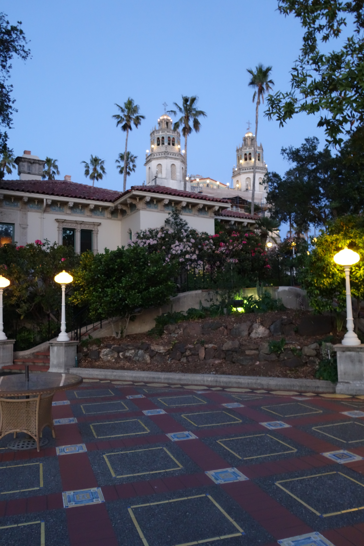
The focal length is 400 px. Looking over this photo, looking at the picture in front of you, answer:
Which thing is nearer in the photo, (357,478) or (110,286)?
(357,478)

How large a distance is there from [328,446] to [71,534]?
3.24 metres

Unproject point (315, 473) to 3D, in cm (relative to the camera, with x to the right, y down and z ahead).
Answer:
(140, 209, 418)

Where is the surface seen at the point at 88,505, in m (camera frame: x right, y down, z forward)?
(-0.84, 2.08, 3.59)

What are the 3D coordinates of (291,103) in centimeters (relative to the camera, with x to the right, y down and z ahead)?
(229, -357, 842)

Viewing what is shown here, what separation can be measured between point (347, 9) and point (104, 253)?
9.03 meters

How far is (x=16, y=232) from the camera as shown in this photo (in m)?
17.2

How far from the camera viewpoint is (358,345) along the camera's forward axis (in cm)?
767

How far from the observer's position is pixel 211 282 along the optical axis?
13562 millimetres

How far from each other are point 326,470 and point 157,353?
732 centimetres

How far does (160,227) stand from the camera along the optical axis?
18.4m

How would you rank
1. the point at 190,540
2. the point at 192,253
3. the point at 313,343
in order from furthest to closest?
the point at 192,253, the point at 313,343, the point at 190,540

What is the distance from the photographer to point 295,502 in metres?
3.57

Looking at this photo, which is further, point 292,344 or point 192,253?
point 192,253

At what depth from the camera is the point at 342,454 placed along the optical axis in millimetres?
4691

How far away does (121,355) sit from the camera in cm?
1156

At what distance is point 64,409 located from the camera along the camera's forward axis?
280 inches

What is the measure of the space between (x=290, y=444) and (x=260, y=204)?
56.8 m

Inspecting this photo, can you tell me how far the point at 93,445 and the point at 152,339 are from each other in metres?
6.80

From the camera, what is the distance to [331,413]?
639cm

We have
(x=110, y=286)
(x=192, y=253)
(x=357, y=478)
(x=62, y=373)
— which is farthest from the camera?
(x=192, y=253)

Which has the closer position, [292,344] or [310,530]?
[310,530]

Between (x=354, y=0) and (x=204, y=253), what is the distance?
9.89 meters
